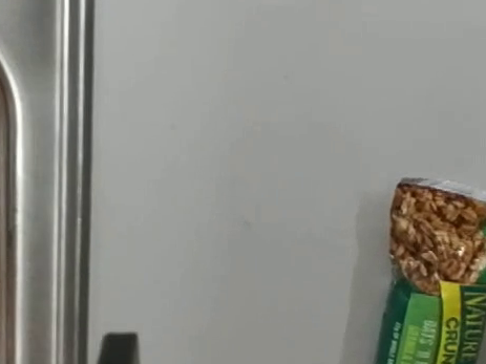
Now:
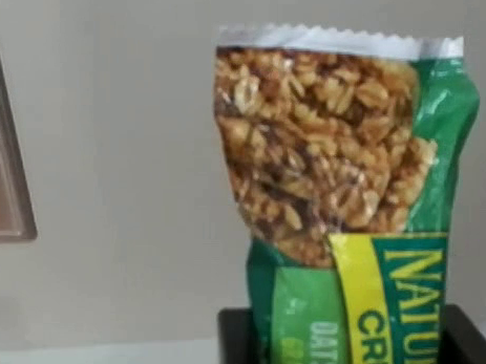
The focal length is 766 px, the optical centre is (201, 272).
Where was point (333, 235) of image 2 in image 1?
moved
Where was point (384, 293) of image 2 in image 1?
moved
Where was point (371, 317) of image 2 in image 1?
moved
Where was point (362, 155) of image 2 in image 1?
moved
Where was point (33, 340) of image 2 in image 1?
out of view
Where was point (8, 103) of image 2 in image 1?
out of view
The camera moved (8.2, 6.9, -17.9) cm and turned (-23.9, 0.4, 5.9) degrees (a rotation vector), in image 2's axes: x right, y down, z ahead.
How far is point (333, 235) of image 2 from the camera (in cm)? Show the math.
Same point in image 1: it moved, so can't triangulate
Depth by eye ≈ 14.2 cm
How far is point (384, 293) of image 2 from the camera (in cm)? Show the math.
Same point in image 1: it moved, so can't triangulate
Depth by eye ≈ 14.2 cm
